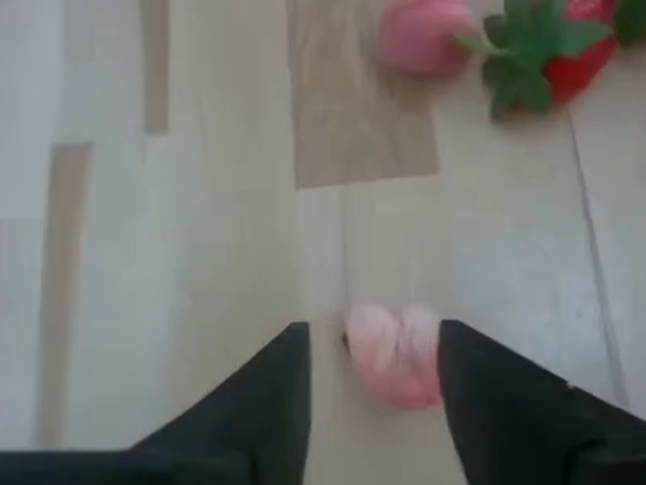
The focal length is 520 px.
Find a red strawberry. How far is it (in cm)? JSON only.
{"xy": [562, 53], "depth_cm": 14.3}
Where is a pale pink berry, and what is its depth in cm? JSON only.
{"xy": [395, 354], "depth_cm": 13.4}
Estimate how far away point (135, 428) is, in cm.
15.8
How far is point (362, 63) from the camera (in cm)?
17.9
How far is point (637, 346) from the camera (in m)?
0.147
